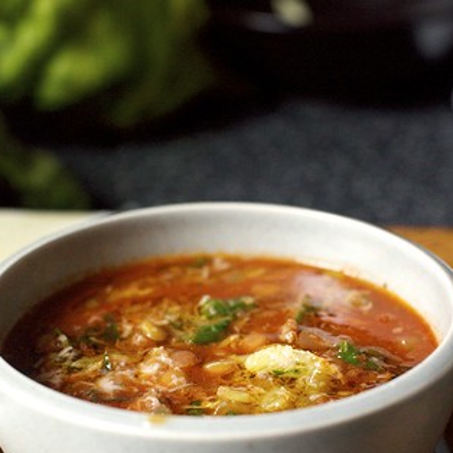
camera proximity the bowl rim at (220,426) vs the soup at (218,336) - The bowl rim.
